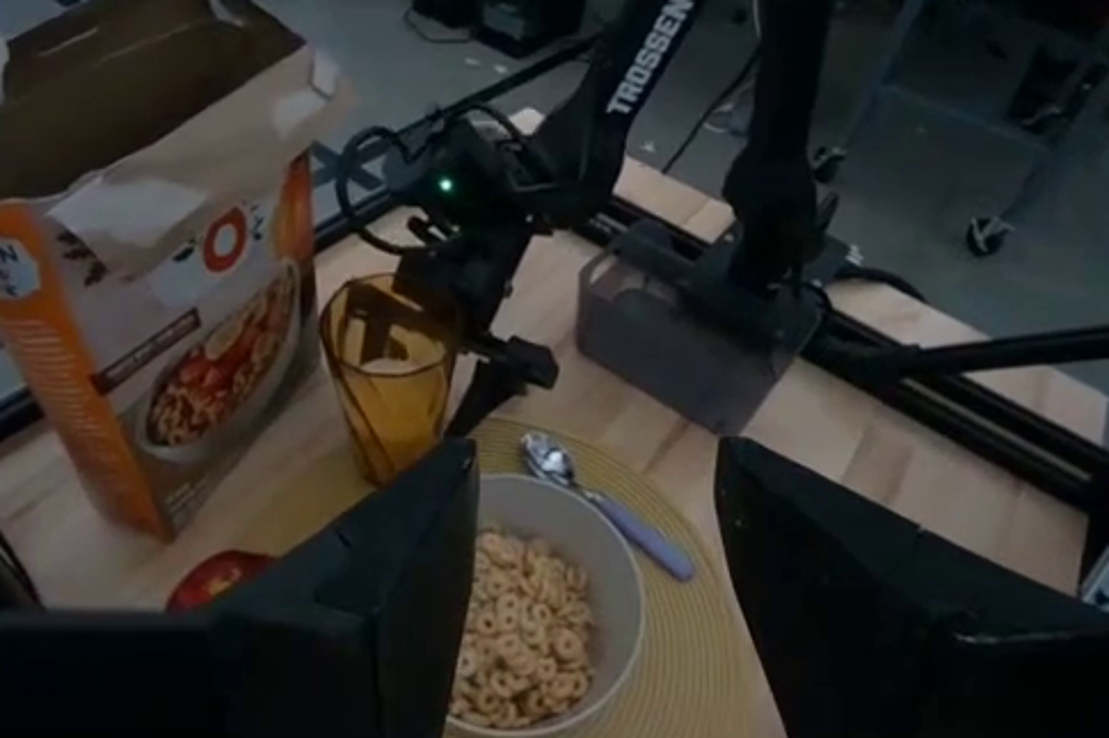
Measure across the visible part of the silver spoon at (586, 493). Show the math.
Actual span ≈ 16.8 cm
Opposite edges: (523, 439), (686, 580)
Apparent span = √((686 - 523)² + (580 - 439)²) = 216 px
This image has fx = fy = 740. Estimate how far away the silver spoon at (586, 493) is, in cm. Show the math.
Depth = focal length · actual span / apparent span = 740 · 16.8 / 216 = 57.6 cm
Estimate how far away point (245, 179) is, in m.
0.381
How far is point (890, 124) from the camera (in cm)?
317.2
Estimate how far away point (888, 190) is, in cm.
279.1
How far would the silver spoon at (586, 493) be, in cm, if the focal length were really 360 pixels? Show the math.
Depth = focal length · actual span / apparent span = 360 · 16.8 / 216 = 28.0 cm
